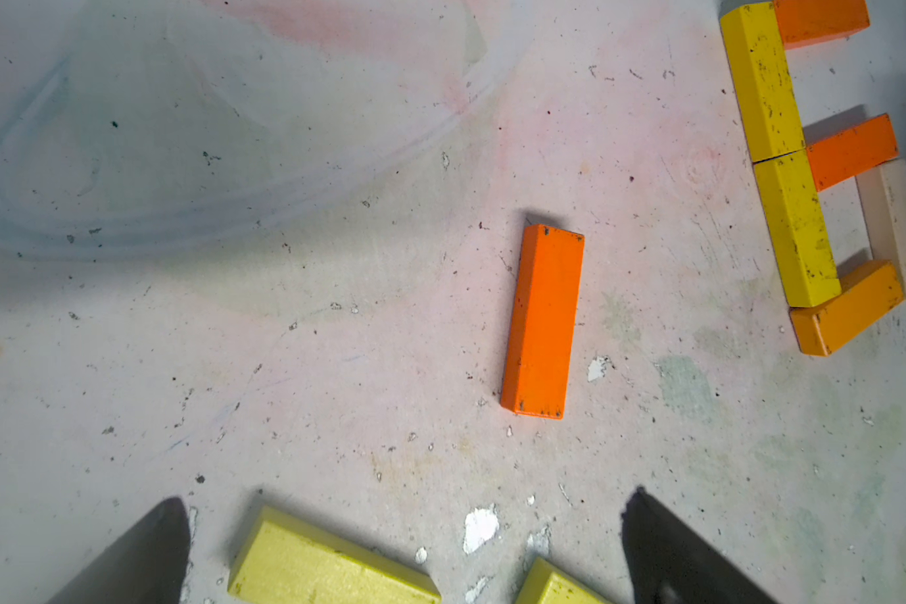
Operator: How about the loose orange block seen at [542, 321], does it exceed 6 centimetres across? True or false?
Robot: false
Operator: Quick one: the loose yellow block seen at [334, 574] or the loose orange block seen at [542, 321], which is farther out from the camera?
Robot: Out of the loose orange block seen at [542, 321] and the loose yellow block seen at [334, 574], the one further from the camera is the loose orange block.
